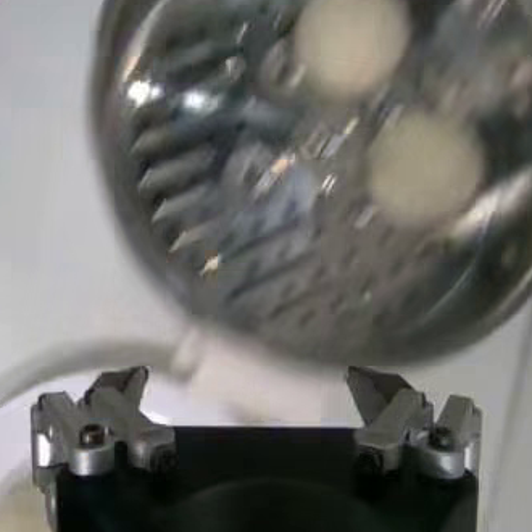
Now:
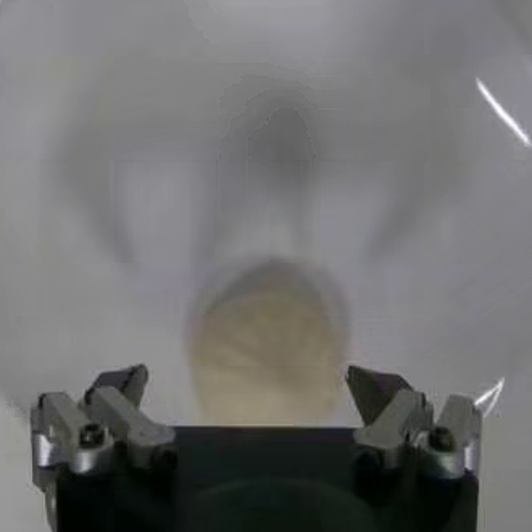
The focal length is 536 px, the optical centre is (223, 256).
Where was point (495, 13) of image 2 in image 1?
hidden
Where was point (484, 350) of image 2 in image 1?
out of view
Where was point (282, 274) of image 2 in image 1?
out of view
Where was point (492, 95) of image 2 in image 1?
hidden
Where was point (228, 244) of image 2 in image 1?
out of view
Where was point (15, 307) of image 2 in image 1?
out of view
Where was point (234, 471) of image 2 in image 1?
on the gripper
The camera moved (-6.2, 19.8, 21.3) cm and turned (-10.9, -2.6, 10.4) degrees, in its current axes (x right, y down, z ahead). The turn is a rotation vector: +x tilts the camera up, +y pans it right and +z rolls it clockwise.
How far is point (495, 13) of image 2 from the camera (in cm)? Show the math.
In image 1: hidden, so can't triangulate
Depth ≈ 27.9 cm
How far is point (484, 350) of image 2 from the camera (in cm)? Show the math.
In image 1: out of view, so can't triangulate
Depth ≈ 30.0 cm
